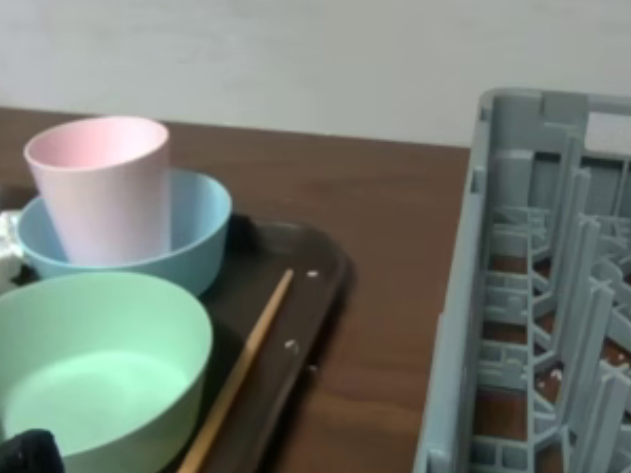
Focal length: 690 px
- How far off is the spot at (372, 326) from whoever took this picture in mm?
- The spot at (372, 326) lies at roughly 389 mm from the camera.
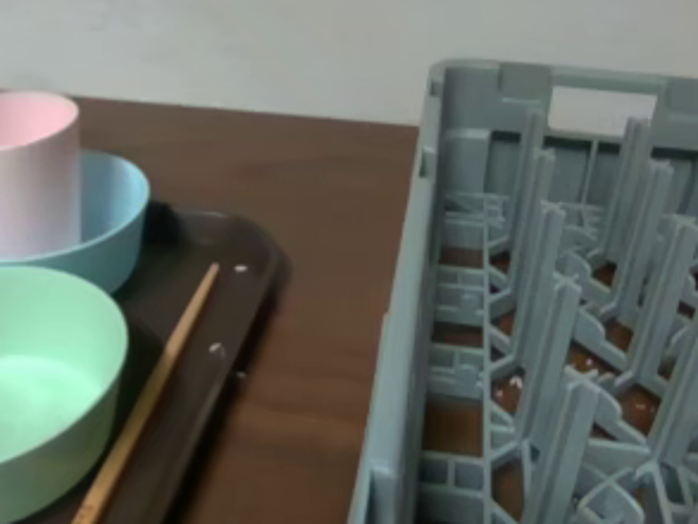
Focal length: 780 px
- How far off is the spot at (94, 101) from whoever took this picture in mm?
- The spot at (94, 101) lies at roughly 624 mm from the camera.
